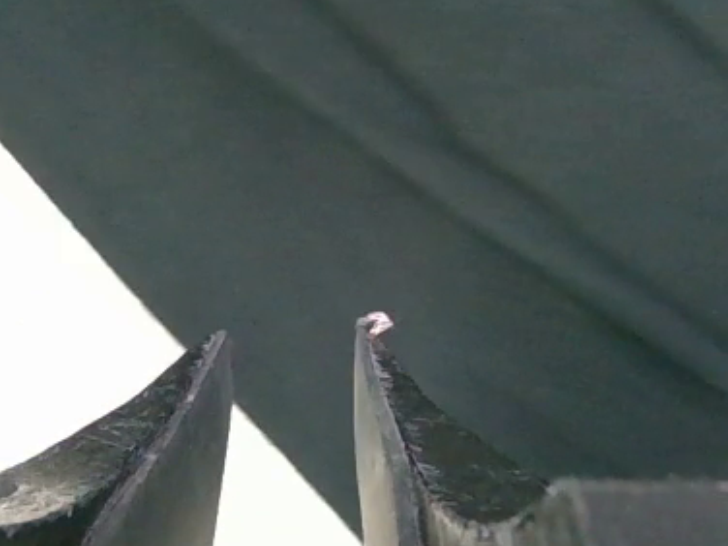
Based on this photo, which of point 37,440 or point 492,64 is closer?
point 492,64

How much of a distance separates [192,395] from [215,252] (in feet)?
0.440

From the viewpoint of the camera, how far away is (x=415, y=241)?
0.238 m

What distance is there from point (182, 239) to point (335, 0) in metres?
0.088

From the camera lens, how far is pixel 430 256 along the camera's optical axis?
0.238m

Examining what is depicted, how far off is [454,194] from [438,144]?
16mm

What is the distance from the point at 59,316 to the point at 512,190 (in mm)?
153

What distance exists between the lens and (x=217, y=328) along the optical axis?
24.6 cm

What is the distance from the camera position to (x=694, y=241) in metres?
0.232

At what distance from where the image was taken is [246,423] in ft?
0.828

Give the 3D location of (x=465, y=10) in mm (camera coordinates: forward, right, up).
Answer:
(225, 30, 77)

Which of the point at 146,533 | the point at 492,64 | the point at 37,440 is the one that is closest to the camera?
the point at 146,533

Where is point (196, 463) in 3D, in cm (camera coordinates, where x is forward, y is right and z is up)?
(11.6, -2.6, -2.9)

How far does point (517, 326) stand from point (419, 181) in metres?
0.055

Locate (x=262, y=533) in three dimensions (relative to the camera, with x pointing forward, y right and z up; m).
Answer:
(0.258, -0.035, -0.088)

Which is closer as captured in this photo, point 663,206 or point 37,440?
point 663,206

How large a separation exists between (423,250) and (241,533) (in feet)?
0.376

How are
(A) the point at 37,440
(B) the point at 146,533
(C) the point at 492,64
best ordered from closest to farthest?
(B) the point at 146,533, (C) the point at 492,64, (A) the point at 37,440

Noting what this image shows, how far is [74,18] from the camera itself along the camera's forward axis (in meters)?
0.229

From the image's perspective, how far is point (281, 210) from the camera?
0.780 feet

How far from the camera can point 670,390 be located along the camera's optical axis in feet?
0.787

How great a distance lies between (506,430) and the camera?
0.245 metres
